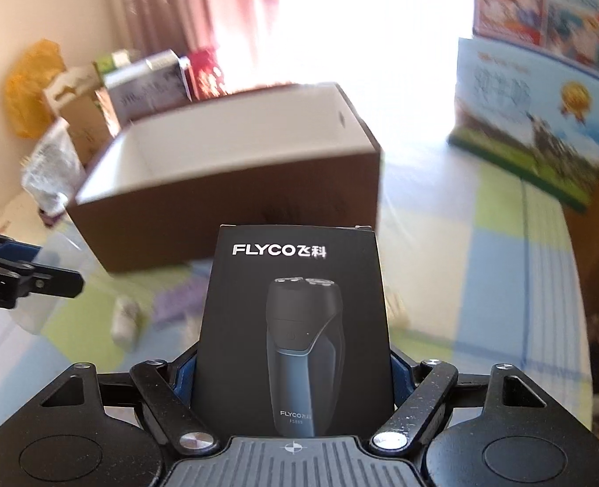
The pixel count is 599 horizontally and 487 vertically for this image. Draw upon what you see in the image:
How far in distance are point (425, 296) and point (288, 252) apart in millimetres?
225

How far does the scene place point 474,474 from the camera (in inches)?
1.62

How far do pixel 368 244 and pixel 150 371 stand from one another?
0.317 feet

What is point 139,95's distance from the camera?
0.47m

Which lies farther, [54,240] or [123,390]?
[54,240]

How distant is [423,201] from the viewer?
0.42 metres

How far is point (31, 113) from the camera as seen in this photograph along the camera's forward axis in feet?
3.53

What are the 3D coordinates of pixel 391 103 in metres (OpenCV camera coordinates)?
(0.203, -0.312, 0.670)

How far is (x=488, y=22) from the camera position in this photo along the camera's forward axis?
1.164ft

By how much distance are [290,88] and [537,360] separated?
1.570ft

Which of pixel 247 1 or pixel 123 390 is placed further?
pixel 247 1

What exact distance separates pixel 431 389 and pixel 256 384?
0.190 ft

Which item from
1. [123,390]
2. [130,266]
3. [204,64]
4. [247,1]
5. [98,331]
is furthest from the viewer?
[247,1]

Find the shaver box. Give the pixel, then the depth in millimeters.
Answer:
(293, 331), 112 millimeters

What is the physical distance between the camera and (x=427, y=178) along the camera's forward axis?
1.480 feet

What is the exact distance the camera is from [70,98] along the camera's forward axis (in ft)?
3.79

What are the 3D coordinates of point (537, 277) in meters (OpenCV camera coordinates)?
(0.273, 0.034, 0.305)

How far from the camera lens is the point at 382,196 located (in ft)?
1.41
